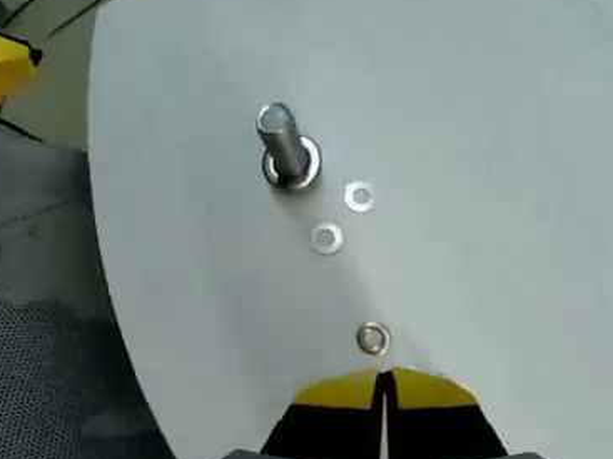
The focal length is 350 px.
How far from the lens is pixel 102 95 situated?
277mm

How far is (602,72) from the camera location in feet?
0.682

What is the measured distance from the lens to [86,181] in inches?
10.87

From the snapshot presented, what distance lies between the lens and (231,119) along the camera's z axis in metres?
0.243

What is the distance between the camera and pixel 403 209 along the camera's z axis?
0.208 m

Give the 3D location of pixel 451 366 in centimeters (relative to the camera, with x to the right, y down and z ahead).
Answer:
(8.1, 8.1, 18.2)

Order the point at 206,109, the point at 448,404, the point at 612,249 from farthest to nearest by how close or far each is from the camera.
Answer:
the point at 206,109
the point at 612,249
the point at 448,404

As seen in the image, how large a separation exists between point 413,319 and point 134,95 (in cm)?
28.1

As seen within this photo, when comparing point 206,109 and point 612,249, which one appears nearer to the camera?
point 612,249

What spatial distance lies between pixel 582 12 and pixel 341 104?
0.928 feet

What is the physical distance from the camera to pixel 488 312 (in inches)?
7.31

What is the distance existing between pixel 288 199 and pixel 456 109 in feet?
0.429

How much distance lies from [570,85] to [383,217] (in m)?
0.196

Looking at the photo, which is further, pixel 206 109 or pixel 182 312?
pixel 206 109

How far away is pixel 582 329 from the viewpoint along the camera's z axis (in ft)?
0.559

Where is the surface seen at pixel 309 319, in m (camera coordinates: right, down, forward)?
(0.001, 0.052, 0.202)

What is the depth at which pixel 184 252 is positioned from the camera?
0.738ft
